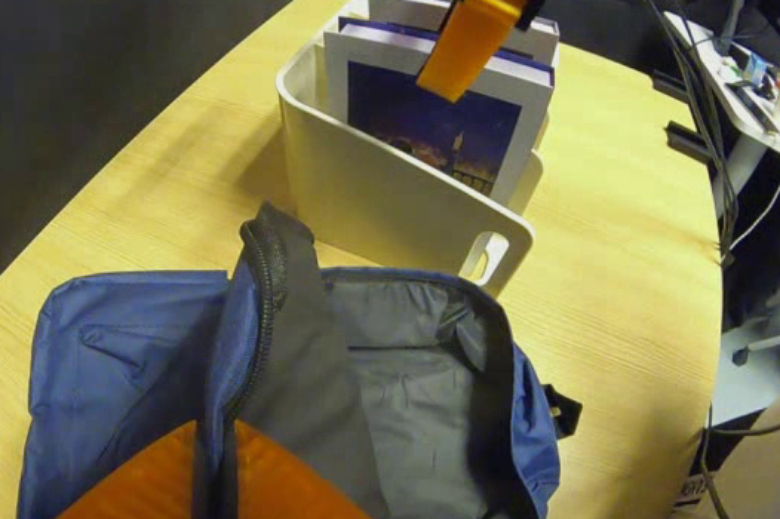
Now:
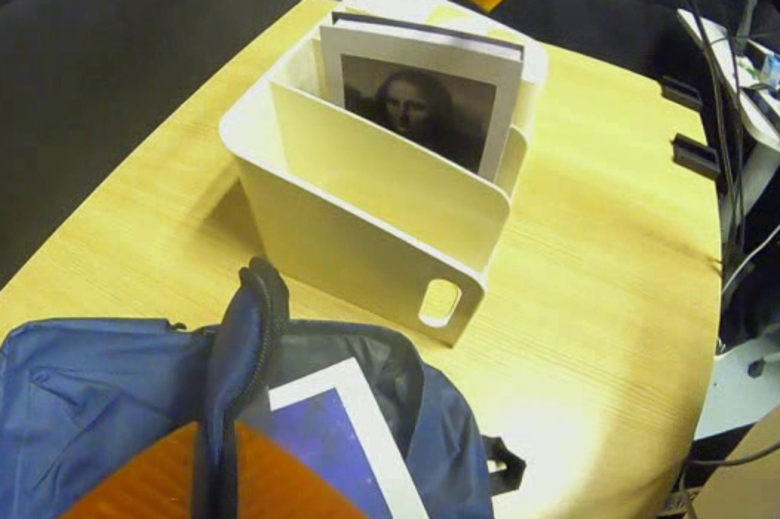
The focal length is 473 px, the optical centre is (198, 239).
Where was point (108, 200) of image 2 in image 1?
[127, 172]
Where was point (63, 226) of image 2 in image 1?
[78, 197]
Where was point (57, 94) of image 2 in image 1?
[91, 53]
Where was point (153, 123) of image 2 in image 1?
[170, 97]
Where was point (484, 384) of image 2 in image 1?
[524, 342]
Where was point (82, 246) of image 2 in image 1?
[101, 217]
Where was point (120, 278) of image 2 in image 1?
[145, 248]
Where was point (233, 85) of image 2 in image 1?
[253, 64]
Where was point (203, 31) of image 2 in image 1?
[223, 9]
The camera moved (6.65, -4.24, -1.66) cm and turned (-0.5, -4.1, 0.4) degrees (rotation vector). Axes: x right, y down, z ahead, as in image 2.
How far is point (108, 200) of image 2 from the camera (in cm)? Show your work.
Match in image 1: (127, 172)
Lens distortion: too large to triangulate
Estimated depth ≈ 59.6 cm
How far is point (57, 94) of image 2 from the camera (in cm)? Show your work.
Match in image 1: (91, 53)
Lens distortion: too large to triangulate
Estimated depth ≈ 44.1 cm
